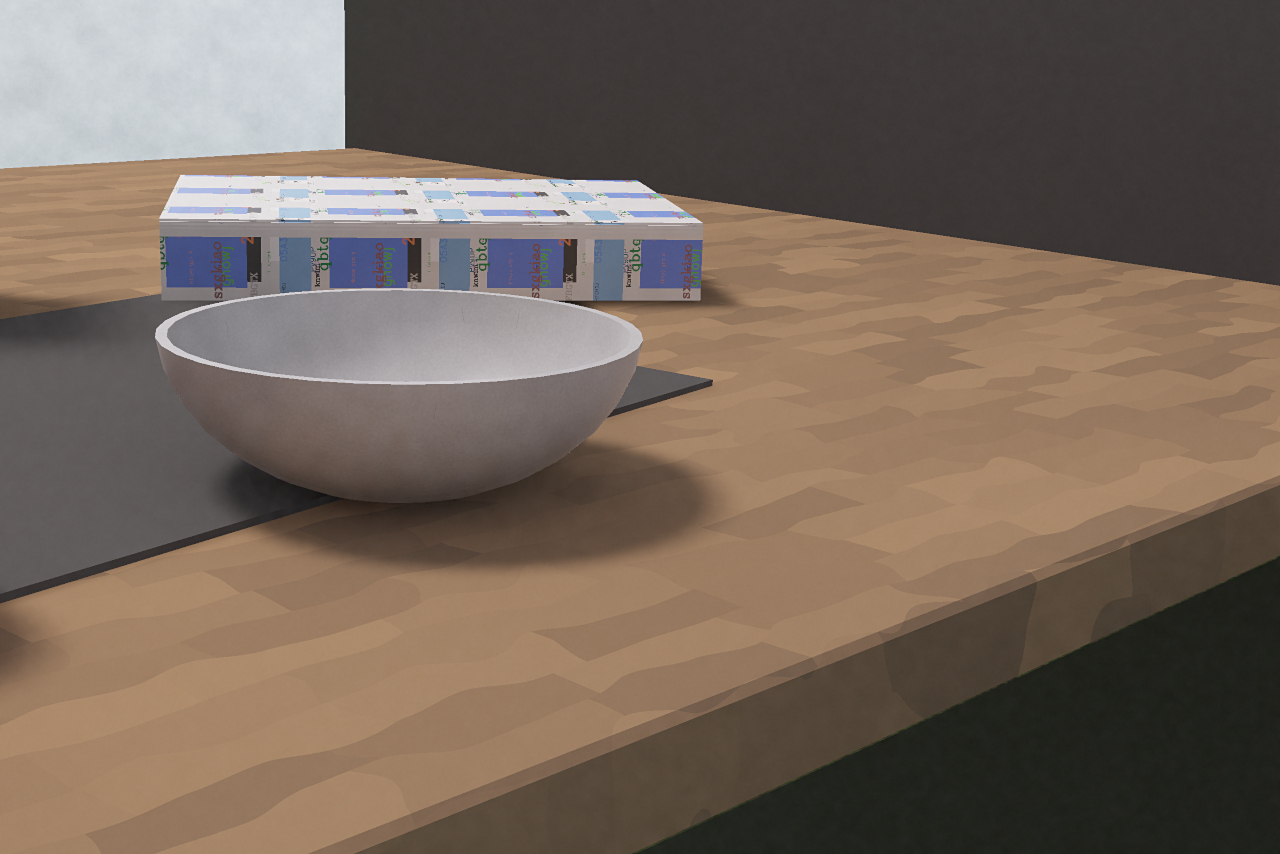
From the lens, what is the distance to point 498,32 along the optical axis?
126.9cm

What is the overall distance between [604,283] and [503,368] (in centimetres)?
23.7

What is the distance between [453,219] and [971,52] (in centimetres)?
37.2

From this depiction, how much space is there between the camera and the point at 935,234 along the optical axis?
1.04 metres

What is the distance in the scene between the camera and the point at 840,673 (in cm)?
39.7

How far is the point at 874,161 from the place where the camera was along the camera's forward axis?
1.06 metres

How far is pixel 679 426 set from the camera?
584 millimetres

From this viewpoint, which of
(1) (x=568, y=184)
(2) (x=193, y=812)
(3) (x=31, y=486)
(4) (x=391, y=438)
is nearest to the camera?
(2) (x=193, y=812)

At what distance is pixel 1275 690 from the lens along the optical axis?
36.96 inches

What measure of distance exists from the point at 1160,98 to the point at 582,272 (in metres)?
0.34

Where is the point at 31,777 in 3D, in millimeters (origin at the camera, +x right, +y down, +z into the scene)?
(-108, 62, 322)

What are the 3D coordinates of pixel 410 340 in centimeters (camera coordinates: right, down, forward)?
(-7.1, -2.7, 56.2)

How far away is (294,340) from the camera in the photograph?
1.799ft

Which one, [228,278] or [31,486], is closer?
[31,486]

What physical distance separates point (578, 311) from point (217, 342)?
4.17 inches

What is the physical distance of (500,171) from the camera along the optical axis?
50.39 inches

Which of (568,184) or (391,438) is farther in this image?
(568,184)

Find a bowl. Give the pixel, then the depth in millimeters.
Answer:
(398, 419), 442 millimeters
